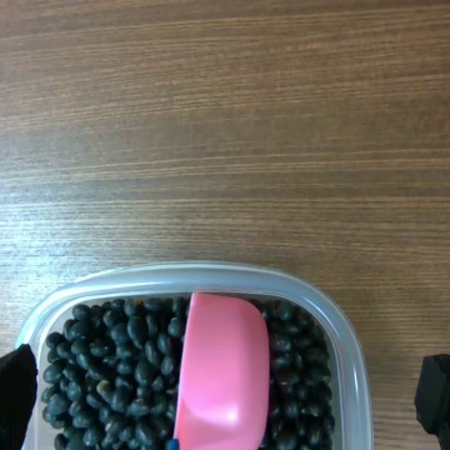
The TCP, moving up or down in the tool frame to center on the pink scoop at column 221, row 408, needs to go 0.055 m down.
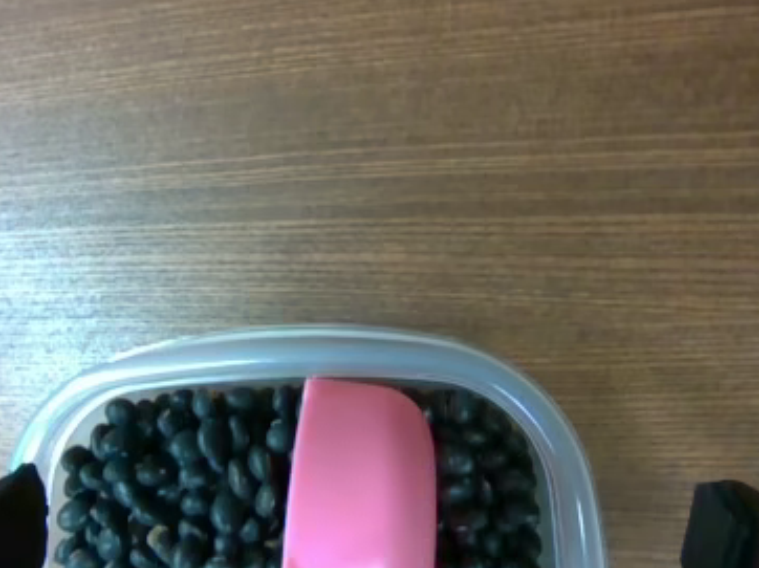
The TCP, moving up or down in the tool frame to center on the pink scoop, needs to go 0.052 m down.
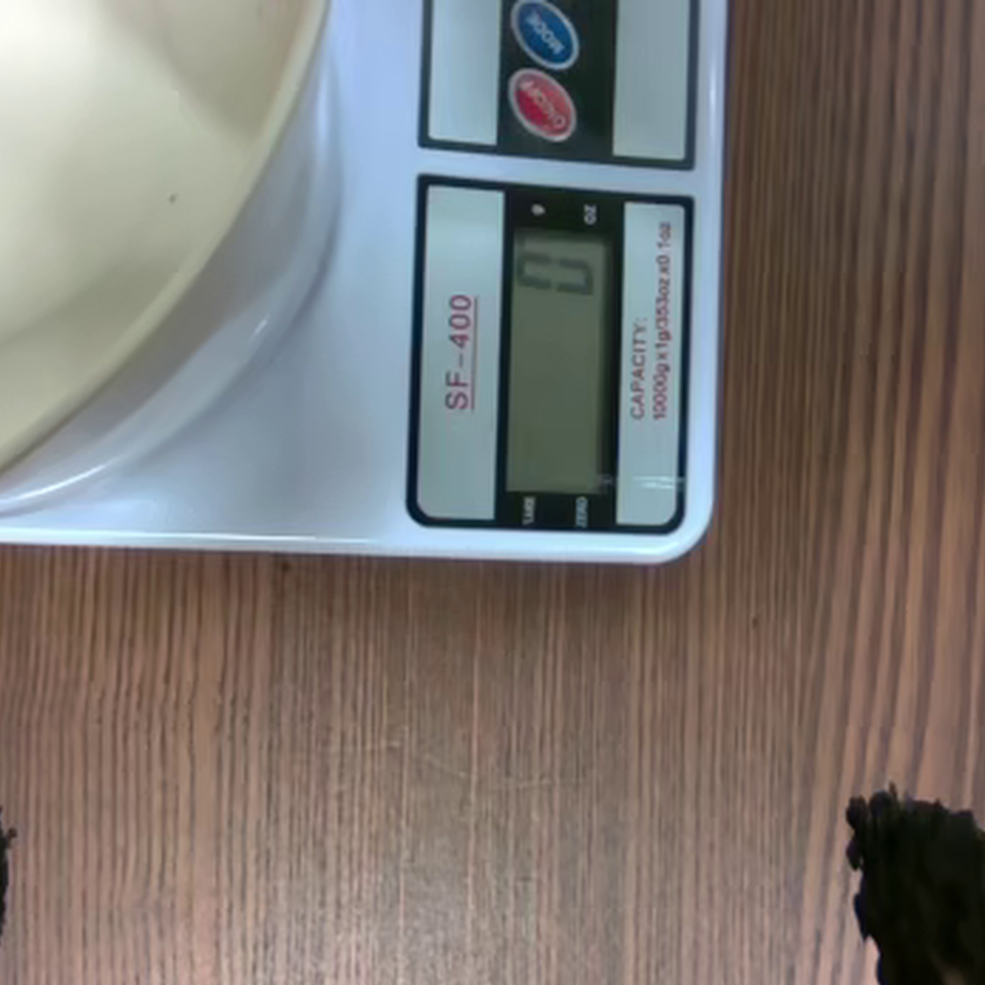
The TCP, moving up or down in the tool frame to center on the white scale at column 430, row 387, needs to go 0.015 m up.
